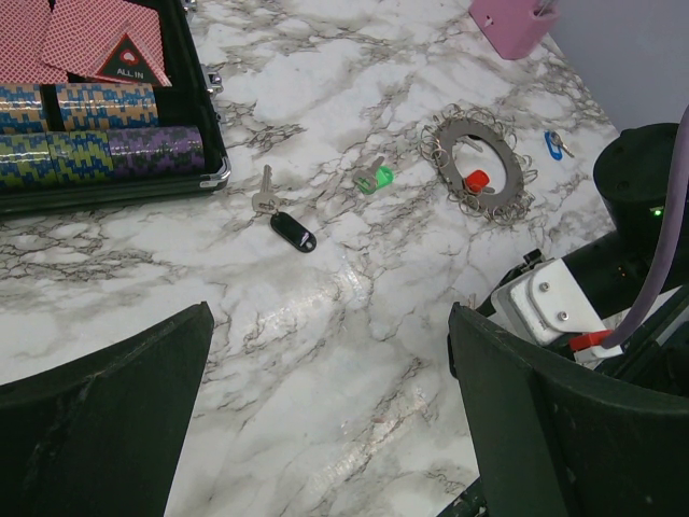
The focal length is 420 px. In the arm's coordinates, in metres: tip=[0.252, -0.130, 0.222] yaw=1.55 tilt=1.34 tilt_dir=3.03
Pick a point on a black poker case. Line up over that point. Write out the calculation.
Black poker case: pixel (185, 102)
Going straight down, the gripper lands at: (239, 397)
Gap right in the image ≈ -0.079 m
Gap up in the image ≈ 0.234 m
Image right, in the arm's axes = (cos(yaw), sin(yaw)) = (cos(1.55), sin(1.55)) = (0.021, 1.000)
Image up, in the arm's axes = (-sin(yaw), cos(yaw)) = (-1.000, 0.021)
Move = gap right · image right + gap up · image up = -0.079 · (0.021, 1.000) + 0.234 · (-1.000, 0.021) = (-0.236, -0.074) m
Target = tip + move = (0.252, -0.130) + (-0.236, -0.074) = (0.016, -0.204) m
Length of the move = √((-0.236)² + (-0.074)²) = 0.247 m
Lined up to begin with (within 0.02 m)? 0.247 ≥ 0.02, so no
